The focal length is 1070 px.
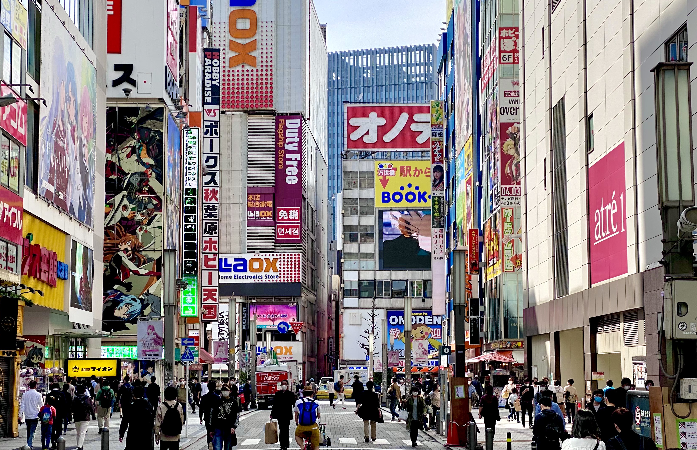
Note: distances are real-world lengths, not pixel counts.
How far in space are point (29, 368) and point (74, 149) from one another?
26.8ft

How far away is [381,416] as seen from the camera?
99.0 ft

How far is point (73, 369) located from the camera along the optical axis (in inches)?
1506

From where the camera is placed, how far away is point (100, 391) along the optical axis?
36598 millimetres

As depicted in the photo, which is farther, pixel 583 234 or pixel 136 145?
pixel 136 145

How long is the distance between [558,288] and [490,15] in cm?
2396

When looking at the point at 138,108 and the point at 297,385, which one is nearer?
the point at 297,385

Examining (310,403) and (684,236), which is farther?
(310,403)

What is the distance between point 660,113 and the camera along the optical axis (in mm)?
10927

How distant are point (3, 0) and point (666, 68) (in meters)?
22.3

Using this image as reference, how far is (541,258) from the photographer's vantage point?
54017mm

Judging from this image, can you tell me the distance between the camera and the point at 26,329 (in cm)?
3941

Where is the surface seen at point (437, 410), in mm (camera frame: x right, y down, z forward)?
(2917, 6091, 35281)

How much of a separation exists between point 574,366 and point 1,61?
32501 millimetres

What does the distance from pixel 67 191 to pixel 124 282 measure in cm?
2905

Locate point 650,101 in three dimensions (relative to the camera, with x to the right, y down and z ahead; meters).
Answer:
(9.96, -4.08, 35.45)

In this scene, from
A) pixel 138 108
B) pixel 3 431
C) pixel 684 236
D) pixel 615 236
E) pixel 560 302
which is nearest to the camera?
pixel 684 236

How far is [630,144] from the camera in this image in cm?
3789

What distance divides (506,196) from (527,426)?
23990 millimetres

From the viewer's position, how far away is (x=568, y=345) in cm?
5099

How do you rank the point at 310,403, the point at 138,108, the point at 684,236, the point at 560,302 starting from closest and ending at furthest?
the point at 684,236
the point at 310,403
the point at 560,302
the point at 138,108

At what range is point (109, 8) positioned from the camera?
65.7 m

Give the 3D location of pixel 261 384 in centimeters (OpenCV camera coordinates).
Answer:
(-509, 932, 6274)
